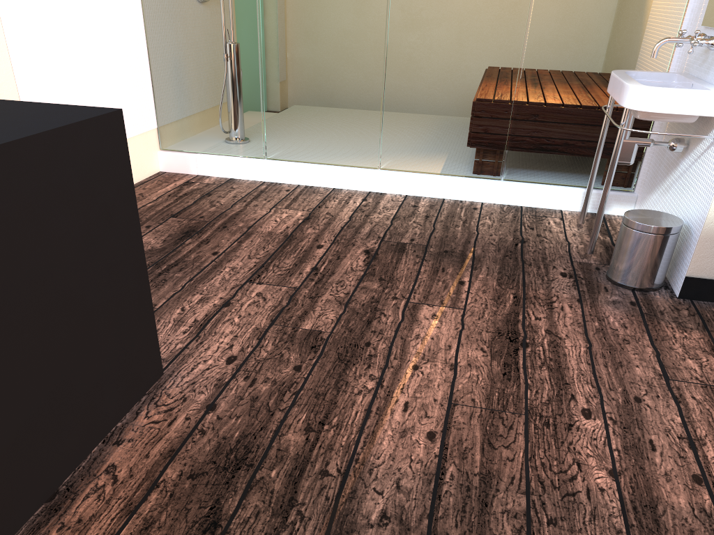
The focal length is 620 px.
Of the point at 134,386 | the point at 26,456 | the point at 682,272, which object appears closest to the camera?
the point at 26,456

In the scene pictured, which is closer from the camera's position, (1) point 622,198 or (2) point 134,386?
(2) point 134,386

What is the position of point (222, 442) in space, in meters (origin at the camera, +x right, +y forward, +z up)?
(-0.35, 1.58, -0.38)

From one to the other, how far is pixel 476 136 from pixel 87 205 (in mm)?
2400

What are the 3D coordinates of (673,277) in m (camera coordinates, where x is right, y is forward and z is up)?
(1.29, 2.52, 0.06)

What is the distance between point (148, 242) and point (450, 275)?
1336 mm

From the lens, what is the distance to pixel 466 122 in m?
3.29

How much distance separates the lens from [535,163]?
10.9 ft

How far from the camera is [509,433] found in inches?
64.9

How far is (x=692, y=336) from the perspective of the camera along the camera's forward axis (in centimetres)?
215

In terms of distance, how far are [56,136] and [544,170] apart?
2.65 metres

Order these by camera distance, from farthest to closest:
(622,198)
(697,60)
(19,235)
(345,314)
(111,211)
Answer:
(622,198), (697,60), (345,314), (111,211), (19,235)

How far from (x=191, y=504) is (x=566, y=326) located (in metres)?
1.41

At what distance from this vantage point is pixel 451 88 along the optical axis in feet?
10.6

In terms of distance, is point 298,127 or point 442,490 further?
point 298,127

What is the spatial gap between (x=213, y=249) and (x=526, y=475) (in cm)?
172

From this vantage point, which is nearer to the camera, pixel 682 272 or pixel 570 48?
pixel 682 272

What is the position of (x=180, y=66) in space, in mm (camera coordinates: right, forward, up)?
(-1000, 3497, 1278)

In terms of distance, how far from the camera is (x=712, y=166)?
2268mm

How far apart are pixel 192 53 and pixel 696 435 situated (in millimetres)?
3080

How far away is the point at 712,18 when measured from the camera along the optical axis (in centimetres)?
250

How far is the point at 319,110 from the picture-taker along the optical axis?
344 cm

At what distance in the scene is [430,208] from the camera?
3.32m
